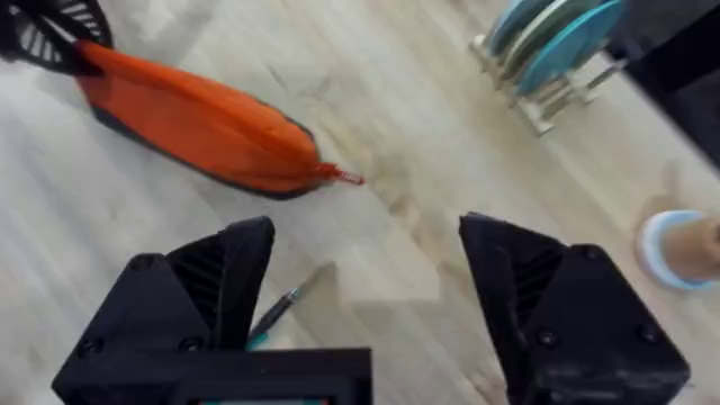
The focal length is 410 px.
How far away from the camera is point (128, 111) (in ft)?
1.21

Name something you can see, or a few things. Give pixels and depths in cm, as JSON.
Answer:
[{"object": "pen", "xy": [276, 313], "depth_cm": 38.7}, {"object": "bag", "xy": [198, 124], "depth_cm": 34.8}]

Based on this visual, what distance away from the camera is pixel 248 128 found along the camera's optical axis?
0.33 meters

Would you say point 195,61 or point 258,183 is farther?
point 195,61

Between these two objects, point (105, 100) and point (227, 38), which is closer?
point (105, 100)

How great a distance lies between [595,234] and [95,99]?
0.51m

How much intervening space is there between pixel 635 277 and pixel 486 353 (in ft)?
0.58

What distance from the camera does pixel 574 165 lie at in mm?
445

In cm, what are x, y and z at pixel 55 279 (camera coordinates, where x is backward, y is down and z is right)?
(-38.3, 7.7, -28.9)

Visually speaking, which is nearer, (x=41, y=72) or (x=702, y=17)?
(x=41, y=72)

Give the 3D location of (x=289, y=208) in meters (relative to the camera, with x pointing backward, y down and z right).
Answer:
(-0.411, 0.012, -0.075)

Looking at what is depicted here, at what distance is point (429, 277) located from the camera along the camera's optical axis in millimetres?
410

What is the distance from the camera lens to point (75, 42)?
0.33m

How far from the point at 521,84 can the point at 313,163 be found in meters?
0.22

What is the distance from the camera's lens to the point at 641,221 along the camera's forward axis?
1.440ft

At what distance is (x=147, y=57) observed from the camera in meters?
0.43

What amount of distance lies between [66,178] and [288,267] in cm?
23.2

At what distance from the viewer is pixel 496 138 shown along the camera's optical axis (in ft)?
1.45
